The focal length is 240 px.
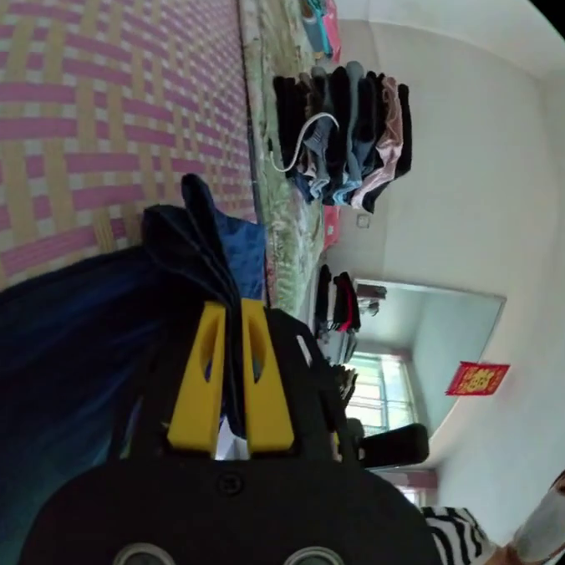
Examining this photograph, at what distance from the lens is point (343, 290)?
4.953ft

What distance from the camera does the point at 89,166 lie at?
0.323 ft

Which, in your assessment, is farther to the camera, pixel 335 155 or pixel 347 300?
pixel 347 300

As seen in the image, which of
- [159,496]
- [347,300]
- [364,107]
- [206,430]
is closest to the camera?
[159,496]

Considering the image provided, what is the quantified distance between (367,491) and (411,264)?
1.82m

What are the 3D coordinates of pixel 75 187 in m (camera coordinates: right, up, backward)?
(-0.111, 0.056, -0.092)

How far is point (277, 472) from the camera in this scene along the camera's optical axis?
1.77 inches

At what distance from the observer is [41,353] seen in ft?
0.23

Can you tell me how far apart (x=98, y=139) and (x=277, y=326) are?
0.503 feet

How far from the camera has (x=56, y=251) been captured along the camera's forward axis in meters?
0.09

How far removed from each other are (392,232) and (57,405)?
1775 mm

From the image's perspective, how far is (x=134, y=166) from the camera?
0.13 m

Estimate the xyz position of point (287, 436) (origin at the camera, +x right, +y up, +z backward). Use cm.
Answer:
(0.3, -4.5, -6.1)

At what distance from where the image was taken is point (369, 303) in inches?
165.49

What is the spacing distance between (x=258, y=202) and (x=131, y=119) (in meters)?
0.27

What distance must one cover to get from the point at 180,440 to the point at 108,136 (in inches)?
6.71

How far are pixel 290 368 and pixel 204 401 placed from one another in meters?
0.03

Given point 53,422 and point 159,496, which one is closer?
point 159,496

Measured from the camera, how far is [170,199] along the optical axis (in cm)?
17.7

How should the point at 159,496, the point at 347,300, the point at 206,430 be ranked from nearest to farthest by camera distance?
the point at 159,496 < the point at 206,430 < the point at 347,300

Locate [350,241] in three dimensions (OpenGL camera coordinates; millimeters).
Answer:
(495, 299, -1676)

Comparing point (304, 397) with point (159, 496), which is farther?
point (304, 397)

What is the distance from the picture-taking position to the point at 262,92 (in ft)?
1.05
